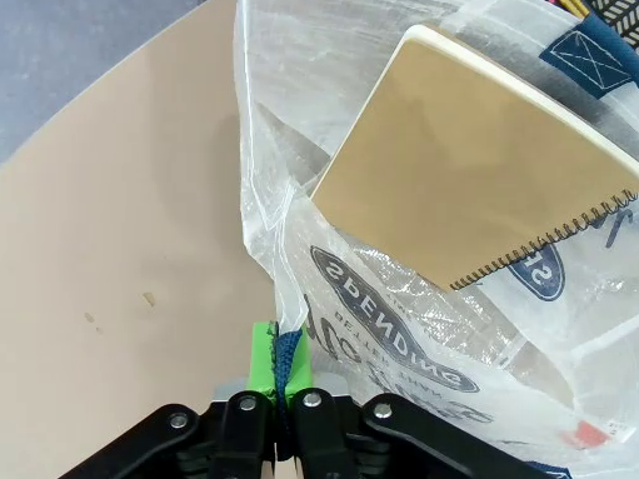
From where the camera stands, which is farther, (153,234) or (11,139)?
(11,139)

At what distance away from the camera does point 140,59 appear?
14.31 inches

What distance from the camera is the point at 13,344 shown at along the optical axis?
344 mm

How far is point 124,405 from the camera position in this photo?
0.349 meters

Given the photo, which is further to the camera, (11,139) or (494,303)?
(11,139)

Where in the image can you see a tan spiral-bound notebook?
(472, 161)

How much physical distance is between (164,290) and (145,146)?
124 mm

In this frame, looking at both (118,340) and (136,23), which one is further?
(136,23)

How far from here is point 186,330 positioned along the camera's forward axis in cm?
35.6

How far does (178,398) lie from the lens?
0.352 meters

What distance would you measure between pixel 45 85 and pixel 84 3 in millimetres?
334

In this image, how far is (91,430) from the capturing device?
13.59 inches

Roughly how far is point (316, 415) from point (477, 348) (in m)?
0.260

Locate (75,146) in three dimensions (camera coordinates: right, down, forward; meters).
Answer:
(-0.217, -0.083, 0.357)

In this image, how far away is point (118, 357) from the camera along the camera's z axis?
35.1 centimetres

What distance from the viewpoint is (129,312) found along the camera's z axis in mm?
354

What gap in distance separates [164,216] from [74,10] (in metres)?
1.443

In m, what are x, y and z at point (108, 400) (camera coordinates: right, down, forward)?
(-0.184, 0.141, 0.348)

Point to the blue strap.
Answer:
(285, 360)
